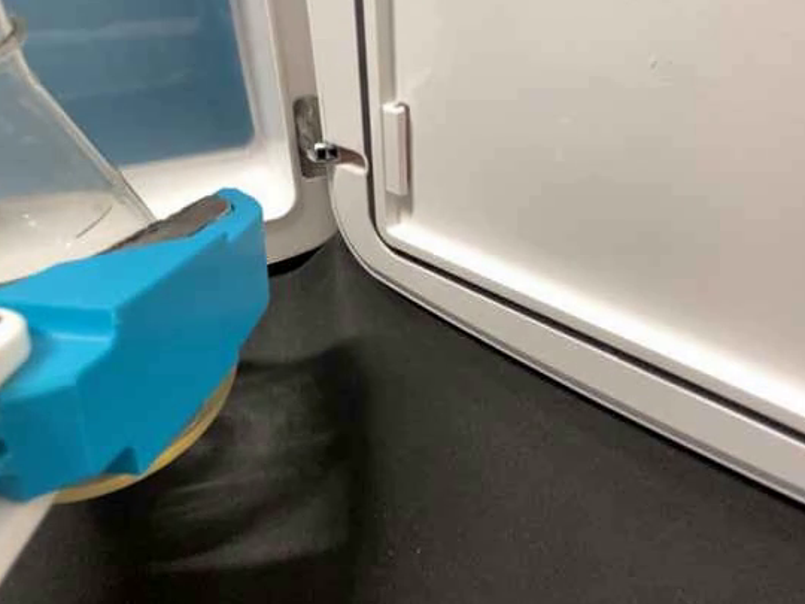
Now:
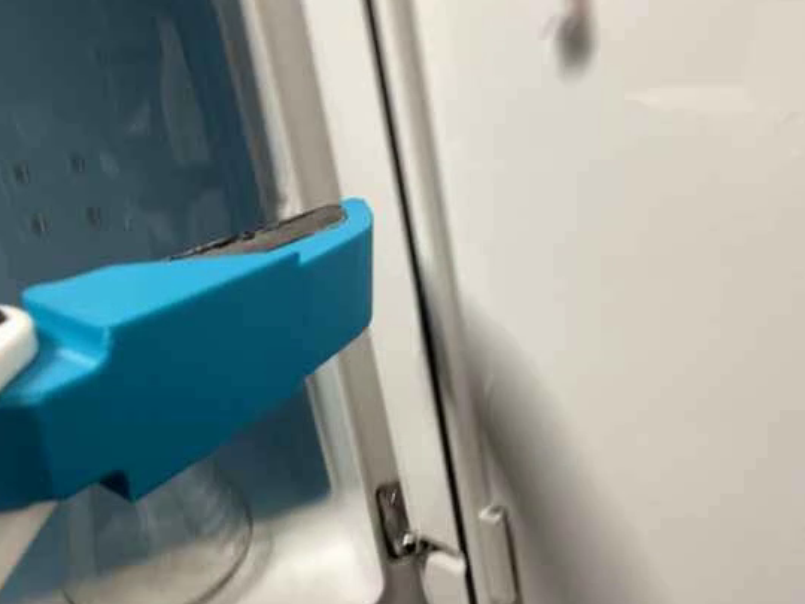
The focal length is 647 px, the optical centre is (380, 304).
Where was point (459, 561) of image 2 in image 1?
[363, 166]
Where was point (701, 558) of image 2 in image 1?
[561, 115]
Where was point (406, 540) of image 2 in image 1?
[317, 146]
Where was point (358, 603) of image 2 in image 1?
[276, 210]
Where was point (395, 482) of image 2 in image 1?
[312, 96]
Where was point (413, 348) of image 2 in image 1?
out of view
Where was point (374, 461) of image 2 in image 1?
[293, 68]
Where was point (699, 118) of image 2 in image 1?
out of view
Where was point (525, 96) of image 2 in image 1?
out of view
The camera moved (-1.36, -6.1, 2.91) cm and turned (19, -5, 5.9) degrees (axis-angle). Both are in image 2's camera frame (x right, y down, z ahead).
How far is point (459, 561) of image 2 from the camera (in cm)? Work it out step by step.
In image 1: (363, 166)
Lens distortion: small
Without the rotation = (363, 166) rotated by (-19, 5, -5.9) degrees = (417, 382)
Shift in y = 382 − 561 = -179 px
Pixels from centre = 382 − 304 = 78 px
Depth = (focal length × move down − pixels from centre × move ahead) / shift = (647 × (-6.1) − 78 × 2.91) / (-179) = (-3946.7 − 226.98) / (-179) = -4173.68 / (-179) = 23.3 cm
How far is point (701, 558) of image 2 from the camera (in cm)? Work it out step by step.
In image 1: (561, 115)
Lens distortion: small
Without the rotation = (561, 115) rotated by (-19, 5, -5.9) degrees = (605, 312)
Shift in y = 312 − 558 = -246 px
Pixels from centre = 312 − 304 = 8 px
Depth = (focal length × move down − pixels from centre × move ahead) / shift = (647 × (-6.1) − 8 × 2.91) / (-246) = (-3946.7 − 23.28) / (-246) = -3969.98 / (-246) = 16.1 cm
